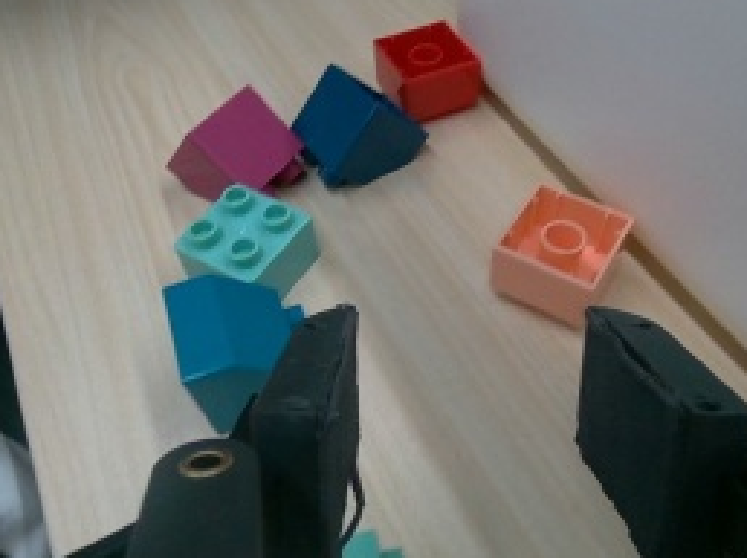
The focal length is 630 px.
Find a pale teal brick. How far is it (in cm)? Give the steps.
Pixel: (244, 235)
Endpoints: (190, 224), (318, 252)
Apparent size = √((318 − 190)² + (252 − 224)²) = 131 px
Actual size ≈ 4.0 cm
Distance from the camera = focal length × actual size ÷ apparent size = 630 × 4.0 ÷ 131 = 19.2 cm
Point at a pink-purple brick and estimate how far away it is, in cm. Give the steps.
Pixel: (235, 143)
Endpoints: (197, 193), (281, 121)
Apparent size = √((281 − 197)² + (193 − 121)²) = 111 px
Actual size ≈ 4.0 cm
Distance from the camera = focal length × actual size ÷ apparent size = 630 × 4.0 ÷ 111 = 22.7 cm
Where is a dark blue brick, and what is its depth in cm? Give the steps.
Pixel: (363, 122)
Endpoints: (304, 107), (398, 169)
Apparent size = √((398 − 304)² + (169 − 107)²) = 113 px
Actual size ≈ 4.0 cm
Distance from the camera = focal length × actual size ÷ apparent size = 630 × 4.0 ÷ 113 = 22.3 cm
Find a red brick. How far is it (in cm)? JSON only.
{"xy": [427, 65], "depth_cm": 24.0}
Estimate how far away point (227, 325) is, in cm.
16.2
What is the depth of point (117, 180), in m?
0.239
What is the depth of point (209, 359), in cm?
15.5
